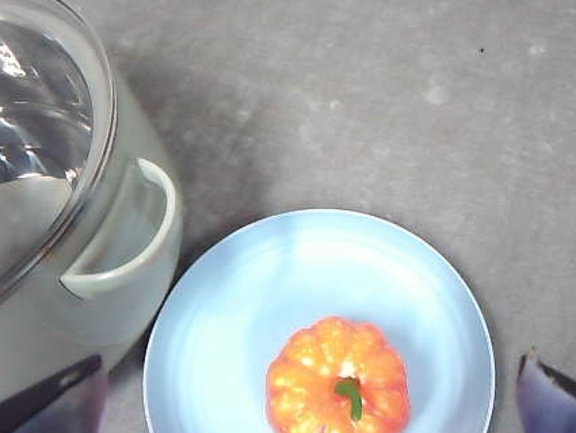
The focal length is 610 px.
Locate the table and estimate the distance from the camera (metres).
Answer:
[480,92], 0.456 metres

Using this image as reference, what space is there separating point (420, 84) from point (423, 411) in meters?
0.246

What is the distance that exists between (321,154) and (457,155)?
97 mm

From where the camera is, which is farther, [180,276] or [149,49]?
[149,49]

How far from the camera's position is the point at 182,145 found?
0.466 m

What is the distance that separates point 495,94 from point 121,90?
0.272m

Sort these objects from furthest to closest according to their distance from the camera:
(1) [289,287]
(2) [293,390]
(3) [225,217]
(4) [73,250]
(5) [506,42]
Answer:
(5) [506,42], (3) [225,217], (1) [289,287], (2) [293,390], (4) [73,250]

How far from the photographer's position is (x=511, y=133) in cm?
43.5

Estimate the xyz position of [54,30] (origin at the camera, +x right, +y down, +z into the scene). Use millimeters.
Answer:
(-128, -102, 350)

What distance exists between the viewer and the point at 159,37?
52.6 cm

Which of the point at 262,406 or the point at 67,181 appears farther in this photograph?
the point at 67,181

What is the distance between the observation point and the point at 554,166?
41.7 centimetres

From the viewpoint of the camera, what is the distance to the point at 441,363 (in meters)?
0.359

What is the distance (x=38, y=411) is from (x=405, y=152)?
0.370m

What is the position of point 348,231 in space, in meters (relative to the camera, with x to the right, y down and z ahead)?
(0.040, 0.010, 0.395)

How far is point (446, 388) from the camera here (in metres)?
0.351

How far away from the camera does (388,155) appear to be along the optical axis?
1.444 feet

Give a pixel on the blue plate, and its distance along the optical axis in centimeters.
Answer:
(222, 335), 38.5 centimeters

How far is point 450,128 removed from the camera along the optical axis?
0.445m
